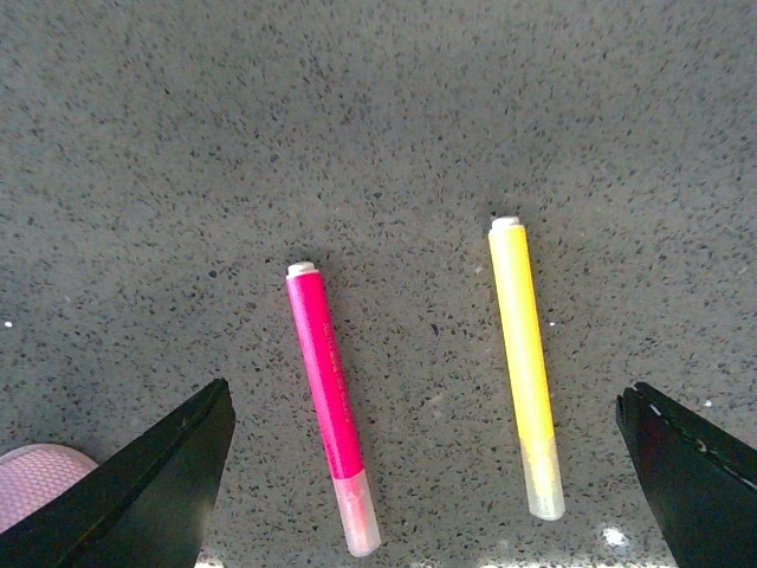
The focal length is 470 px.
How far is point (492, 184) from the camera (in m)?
0.207
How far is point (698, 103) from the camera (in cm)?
20.1
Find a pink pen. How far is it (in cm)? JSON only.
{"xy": [305, 286], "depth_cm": 20.1}
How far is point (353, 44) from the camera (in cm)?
21.1
